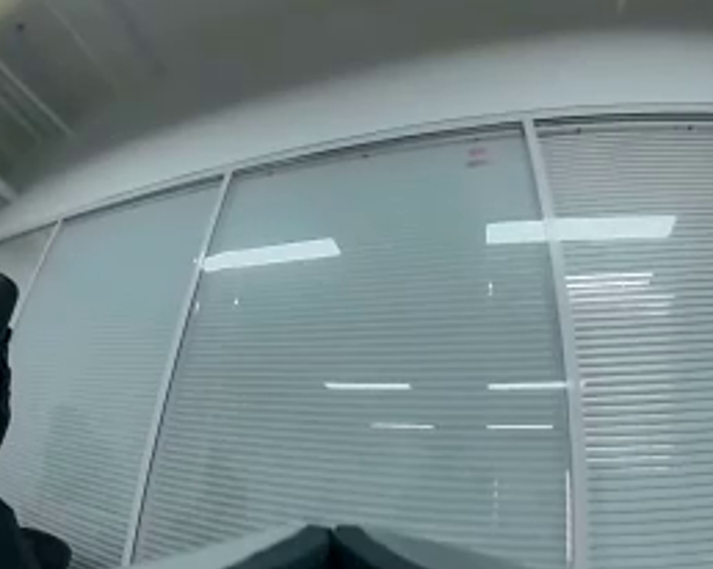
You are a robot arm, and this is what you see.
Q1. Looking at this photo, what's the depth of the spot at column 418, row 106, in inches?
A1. 59.1 in

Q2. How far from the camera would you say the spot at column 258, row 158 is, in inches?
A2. 62.5 in

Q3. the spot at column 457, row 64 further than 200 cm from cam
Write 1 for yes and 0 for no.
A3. 0

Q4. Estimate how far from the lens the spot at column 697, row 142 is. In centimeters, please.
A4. 110.1 cm

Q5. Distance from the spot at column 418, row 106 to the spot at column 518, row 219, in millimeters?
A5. 645 mm

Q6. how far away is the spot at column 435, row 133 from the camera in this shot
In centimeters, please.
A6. 139.0 cm

